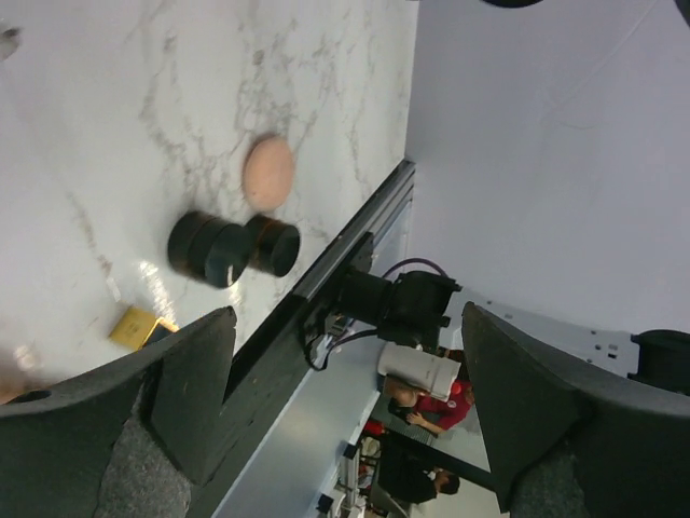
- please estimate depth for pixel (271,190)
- roughly 33.0 cm
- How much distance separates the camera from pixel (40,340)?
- roughly 20.3 cm
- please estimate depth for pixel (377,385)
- roughly 99.3 cm
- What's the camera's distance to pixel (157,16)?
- roughly 21.1 cm
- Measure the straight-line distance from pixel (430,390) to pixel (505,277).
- roughly 27.3 cm
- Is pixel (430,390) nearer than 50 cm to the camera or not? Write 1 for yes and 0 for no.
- 0
